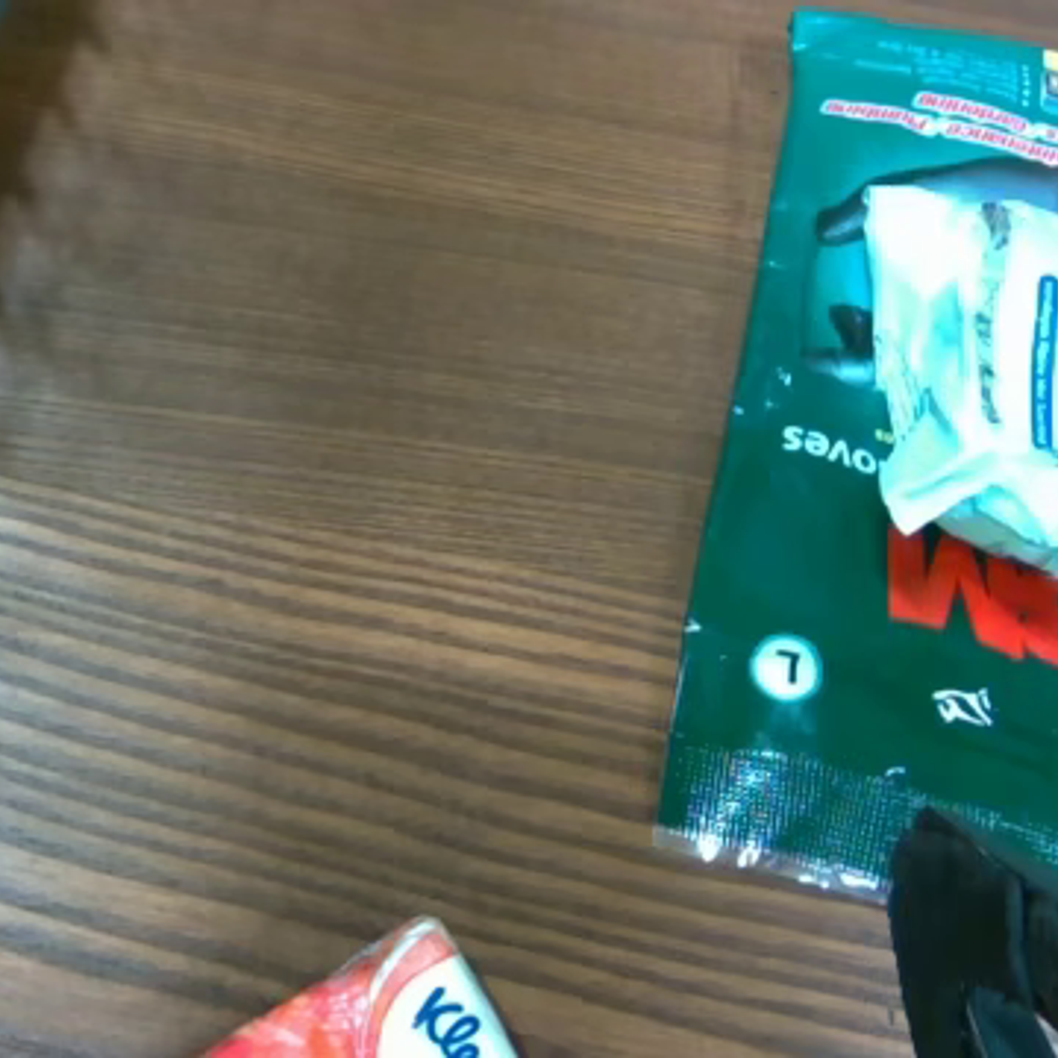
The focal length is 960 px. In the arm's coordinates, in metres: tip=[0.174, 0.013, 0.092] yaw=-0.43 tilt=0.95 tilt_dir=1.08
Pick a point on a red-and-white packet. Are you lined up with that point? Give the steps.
Red-and-white packet: at (404, 1009)
Going straight down, the gripper lands at: (342, 953)
Error right in the image ≈ 0.010 m
Error up in the image ≈ -0.011 m
Image right, in the arm's axes = (cos(yaw), sin(yaw)) = (cos(-0.43), sin(-0.43)) = (0.909, -0.417)
Image up, in the arm's axes = (-sin(yaw), cos(yaw)) = (0.417, 0.909)
Move = error right × image right + error up × image up = 0.010 × (0.909, -0.417) + (-0.011) × (0.417, 0.909) = (0.005, -0.014) m
New position = tip + move = (0.174, 0.013) + (0.005, -0.014) = (0.179, -0.001) m
Distance to move = √(0.005² + (-0.014)²) = 0.015 m
Lined up (within 0.02 m)? 0.015 < 0.02, so yes
